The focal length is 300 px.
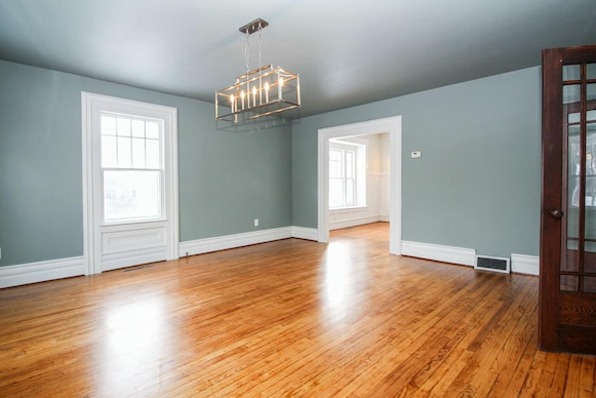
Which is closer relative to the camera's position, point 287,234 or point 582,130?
point 582,130

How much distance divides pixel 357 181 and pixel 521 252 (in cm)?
538

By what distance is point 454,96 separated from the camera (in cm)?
446

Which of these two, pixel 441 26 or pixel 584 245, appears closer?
pixel 584 245

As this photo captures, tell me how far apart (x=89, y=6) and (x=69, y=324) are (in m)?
2.66

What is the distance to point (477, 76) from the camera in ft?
13.6

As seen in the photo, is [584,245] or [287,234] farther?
[287,234]

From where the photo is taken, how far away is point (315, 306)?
2.94 meters

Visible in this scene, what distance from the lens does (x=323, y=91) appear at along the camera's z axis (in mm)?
4652

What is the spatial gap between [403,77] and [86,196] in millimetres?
4626

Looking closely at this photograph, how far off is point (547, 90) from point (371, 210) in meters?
7.46

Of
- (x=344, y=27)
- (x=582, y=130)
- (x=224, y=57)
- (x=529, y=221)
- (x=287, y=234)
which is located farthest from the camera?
(x=287, y=234)

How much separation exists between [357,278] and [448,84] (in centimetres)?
317

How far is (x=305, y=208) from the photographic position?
21.6ft

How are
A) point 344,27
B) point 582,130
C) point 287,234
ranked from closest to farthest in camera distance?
point 582,130, point 344,27, point 287,234

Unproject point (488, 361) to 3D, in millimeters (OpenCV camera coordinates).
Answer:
(1283, 1096, 2051)

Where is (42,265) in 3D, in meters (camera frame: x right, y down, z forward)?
(-3.22, 0.83, 3.63)

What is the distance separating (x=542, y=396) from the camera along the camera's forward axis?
5.66ft

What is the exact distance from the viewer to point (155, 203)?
4.71m

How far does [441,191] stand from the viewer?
465 cm

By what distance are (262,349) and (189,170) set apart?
11.8 feet

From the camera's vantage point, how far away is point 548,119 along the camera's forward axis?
2093mm

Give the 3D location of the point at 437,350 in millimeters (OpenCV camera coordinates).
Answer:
(1002, 1089, 2179)
